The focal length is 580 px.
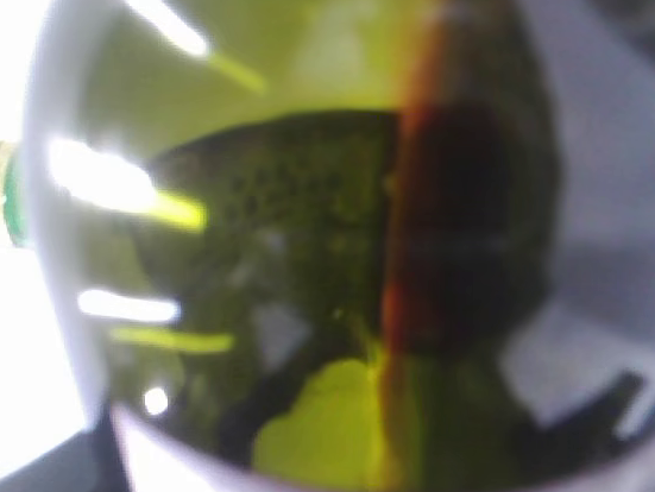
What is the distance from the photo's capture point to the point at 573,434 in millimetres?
87

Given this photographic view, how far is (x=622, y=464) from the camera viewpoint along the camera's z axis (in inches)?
3.07

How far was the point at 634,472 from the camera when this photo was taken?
0.076 meters

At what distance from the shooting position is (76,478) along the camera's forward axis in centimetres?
7.5

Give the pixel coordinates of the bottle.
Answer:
[363, 266]

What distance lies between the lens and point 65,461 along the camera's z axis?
0.079 meters
